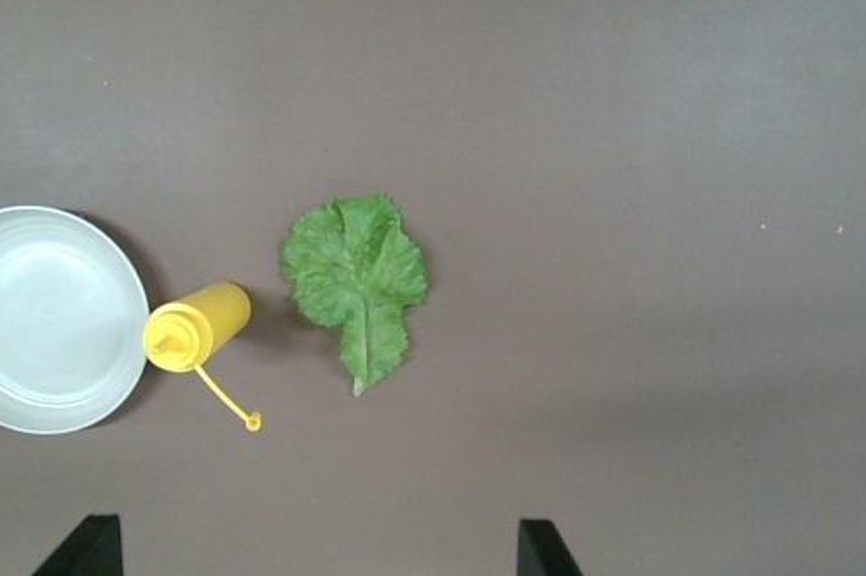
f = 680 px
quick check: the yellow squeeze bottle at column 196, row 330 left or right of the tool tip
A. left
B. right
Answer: A
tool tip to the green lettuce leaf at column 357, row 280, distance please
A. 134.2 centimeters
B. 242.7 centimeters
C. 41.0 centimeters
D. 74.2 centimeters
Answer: C
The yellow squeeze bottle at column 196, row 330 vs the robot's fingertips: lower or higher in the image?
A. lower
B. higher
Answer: B
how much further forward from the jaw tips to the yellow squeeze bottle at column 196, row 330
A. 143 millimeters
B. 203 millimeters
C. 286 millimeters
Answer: C
